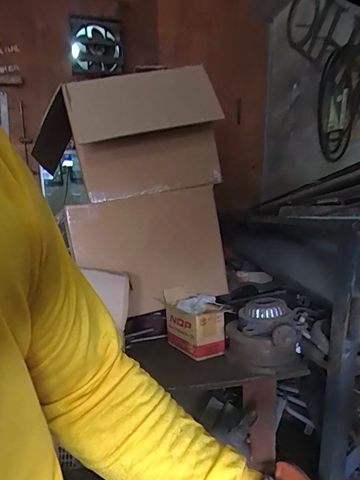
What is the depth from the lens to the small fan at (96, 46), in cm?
160.7
